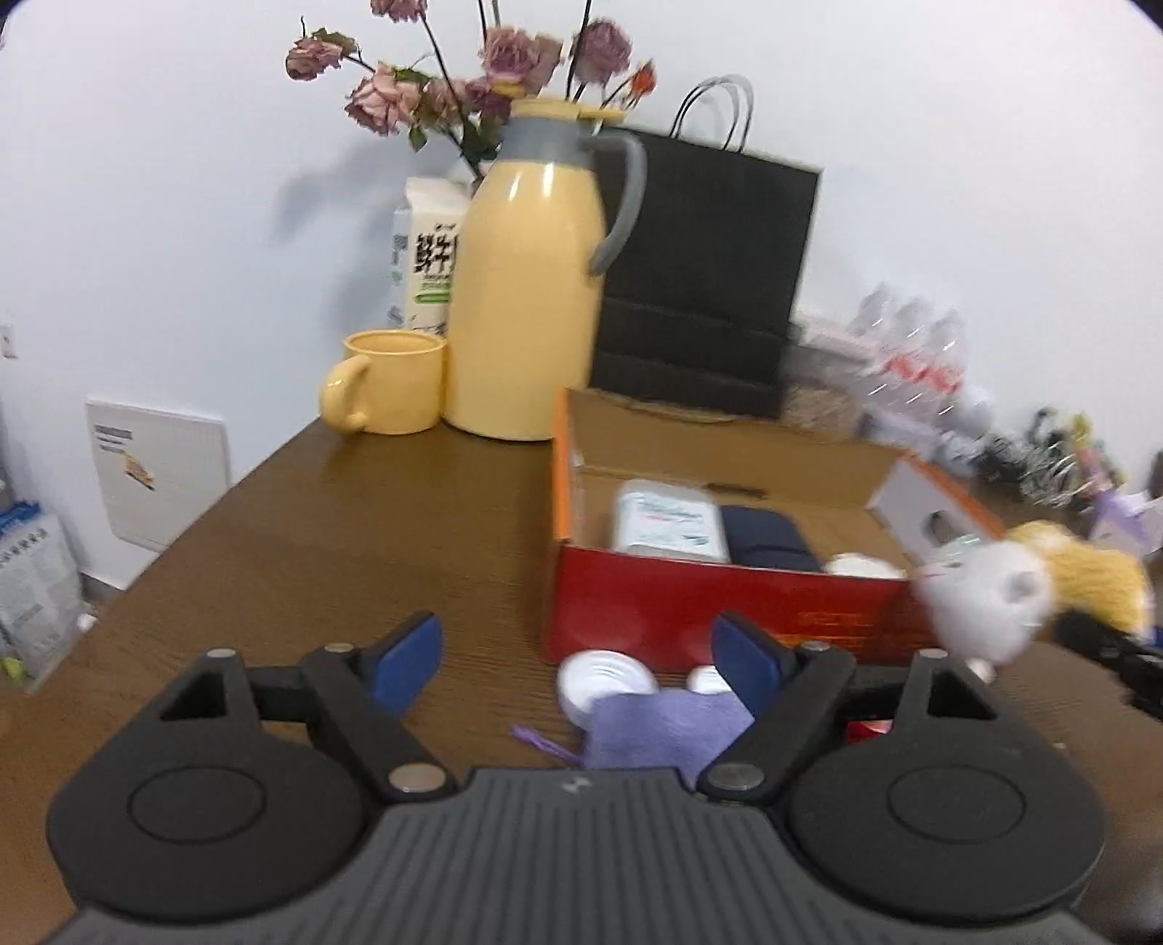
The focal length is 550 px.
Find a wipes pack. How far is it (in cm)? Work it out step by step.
Location: (669, 520)
Opposite edges: (613, 514), (723, 526)
Size in the image = sqrt((723 - 613)^2 + (526 - 514)^2) = 111 px
True size: about 6.6 cm
Depth = focal length * true size / size in the image = 550 * 6.6 / 111 = 32.7 cm
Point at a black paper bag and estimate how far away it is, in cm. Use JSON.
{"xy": [709, 268], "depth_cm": 55.4}
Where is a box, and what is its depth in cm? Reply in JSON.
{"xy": [697, 610], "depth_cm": 23.4}
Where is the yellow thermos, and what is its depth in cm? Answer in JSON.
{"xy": [526, 290], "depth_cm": 43.2}
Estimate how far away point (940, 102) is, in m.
0.50
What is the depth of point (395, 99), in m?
0.39
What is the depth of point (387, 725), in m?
0.07
